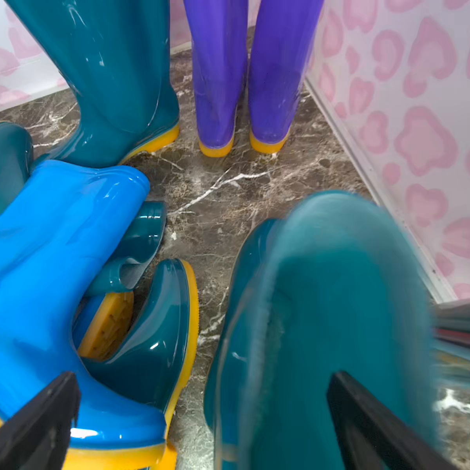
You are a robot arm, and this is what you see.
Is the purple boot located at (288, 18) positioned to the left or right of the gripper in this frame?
Right.

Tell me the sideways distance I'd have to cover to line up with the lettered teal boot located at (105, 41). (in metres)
Estimate: 0.095 m left.

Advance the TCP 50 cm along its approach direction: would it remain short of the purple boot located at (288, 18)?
no

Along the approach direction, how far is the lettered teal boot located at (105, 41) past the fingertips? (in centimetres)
Around 24.7 cm to go.

